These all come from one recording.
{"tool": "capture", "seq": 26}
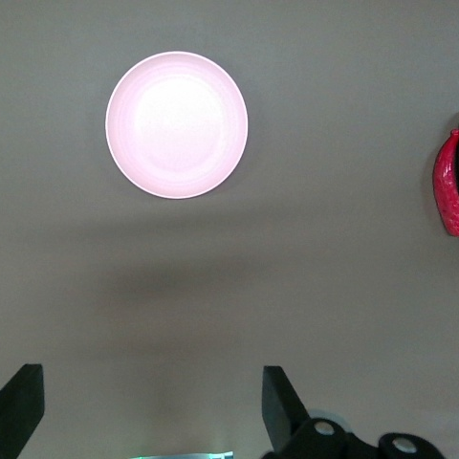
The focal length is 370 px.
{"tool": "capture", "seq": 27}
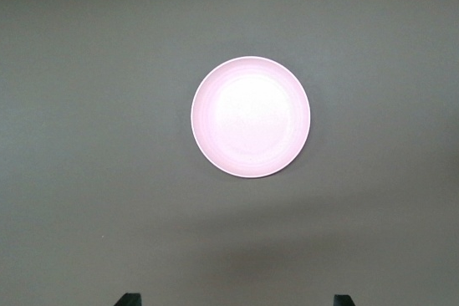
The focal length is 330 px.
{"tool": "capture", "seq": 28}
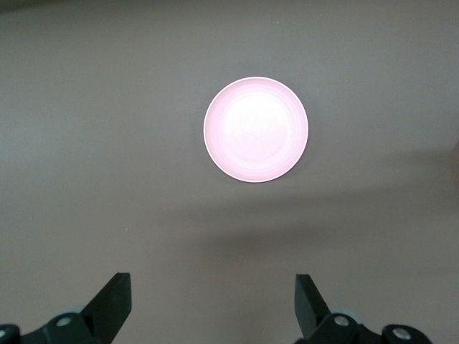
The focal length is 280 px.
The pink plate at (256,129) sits 53.8 cm from the camera.
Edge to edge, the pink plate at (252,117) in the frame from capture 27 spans 19.8 cm.
